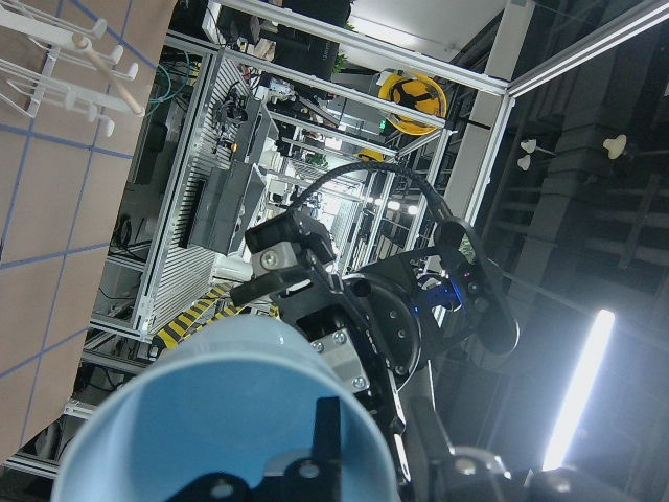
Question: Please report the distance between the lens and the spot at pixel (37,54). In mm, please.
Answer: 775

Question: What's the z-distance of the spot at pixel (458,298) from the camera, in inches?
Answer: 11.6

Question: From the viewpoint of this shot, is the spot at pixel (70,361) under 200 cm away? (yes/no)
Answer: yes

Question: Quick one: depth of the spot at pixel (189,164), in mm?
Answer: 1936

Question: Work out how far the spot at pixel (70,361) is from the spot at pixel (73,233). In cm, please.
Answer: 40.0

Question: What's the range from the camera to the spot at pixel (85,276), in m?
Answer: 1.216

